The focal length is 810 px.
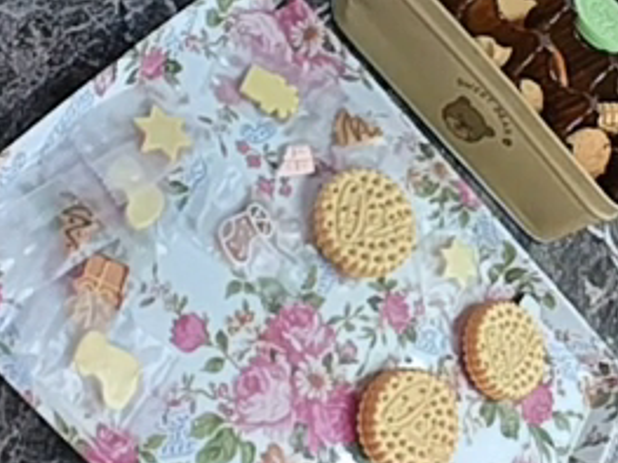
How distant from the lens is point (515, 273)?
0.40 meters

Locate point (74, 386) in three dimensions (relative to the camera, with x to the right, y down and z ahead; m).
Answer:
(-0.082, 0.055, 0.273)

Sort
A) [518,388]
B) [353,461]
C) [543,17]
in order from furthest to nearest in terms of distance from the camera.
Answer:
1. [543,17]
2. [518,388]
3. [353,461]

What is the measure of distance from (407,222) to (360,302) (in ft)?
0.14

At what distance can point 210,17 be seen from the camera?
1.125 feet

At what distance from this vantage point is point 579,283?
0.43 meters

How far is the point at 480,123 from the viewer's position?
387mm

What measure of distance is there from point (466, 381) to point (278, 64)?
170mm

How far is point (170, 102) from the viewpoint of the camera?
0.33 m

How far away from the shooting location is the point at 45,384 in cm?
26.7

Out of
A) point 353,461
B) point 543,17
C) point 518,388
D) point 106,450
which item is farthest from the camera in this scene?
point 543,17

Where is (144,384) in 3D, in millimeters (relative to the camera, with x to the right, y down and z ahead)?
(-60, 56, 288)

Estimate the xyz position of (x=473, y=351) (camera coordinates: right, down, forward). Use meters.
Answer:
(0.075, 0.056, 0.363)

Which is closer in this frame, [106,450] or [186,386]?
[106,450]

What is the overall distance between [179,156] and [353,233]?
0.08 meters

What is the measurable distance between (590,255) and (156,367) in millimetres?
268

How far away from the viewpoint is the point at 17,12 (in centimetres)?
30.3

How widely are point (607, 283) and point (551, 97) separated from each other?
11.8 centimetres

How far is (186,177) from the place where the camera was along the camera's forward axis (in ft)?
1.05

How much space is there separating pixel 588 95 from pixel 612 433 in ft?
0.59

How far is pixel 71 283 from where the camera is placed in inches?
11.11

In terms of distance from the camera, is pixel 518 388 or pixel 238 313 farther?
pixel 518 388

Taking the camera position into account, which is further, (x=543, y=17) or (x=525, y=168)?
(x=543, y=17)
